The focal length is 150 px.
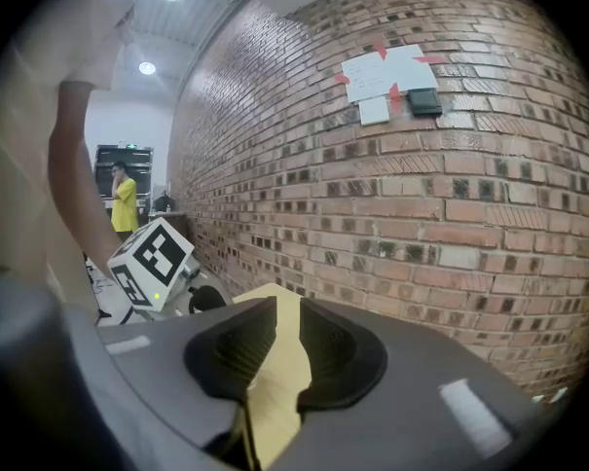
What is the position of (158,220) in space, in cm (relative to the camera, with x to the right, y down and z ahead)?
(-15.3, -1.5, 12.8)

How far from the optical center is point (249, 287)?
2.907 ft

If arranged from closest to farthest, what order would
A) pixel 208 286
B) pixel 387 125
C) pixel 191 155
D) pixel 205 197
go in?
pixel 208 286, pixel 387 125, pixel 205 197, pixel 191 155

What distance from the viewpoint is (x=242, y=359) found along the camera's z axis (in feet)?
0.225

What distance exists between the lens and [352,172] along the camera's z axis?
1.386 feet

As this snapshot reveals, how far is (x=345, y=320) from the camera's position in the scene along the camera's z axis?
74 millimetres

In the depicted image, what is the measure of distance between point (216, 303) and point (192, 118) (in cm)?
264.8

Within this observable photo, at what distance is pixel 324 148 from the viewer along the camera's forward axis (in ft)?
1.525

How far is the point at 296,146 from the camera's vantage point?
53.4cm

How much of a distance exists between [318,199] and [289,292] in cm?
42.4

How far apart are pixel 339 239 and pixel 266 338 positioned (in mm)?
432

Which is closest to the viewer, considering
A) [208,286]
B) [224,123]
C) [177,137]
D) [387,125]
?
[208,286]

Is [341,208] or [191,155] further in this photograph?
[191,155]

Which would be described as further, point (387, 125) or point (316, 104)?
point (316, 104)

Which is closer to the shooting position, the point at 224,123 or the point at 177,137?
the point at 224,123

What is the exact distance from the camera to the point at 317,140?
47.5 cm

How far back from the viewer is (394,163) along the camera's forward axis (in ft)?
1.120

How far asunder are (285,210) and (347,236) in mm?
280

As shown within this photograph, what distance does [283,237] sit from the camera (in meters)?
0.647

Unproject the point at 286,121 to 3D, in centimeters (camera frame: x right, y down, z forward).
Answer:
(-3.1, -50.5, 54.2)

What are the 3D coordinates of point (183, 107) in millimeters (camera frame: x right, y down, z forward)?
(-2466, -2830, 2068)

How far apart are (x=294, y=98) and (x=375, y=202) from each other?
56.5 centimetres

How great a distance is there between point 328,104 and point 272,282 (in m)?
0.826
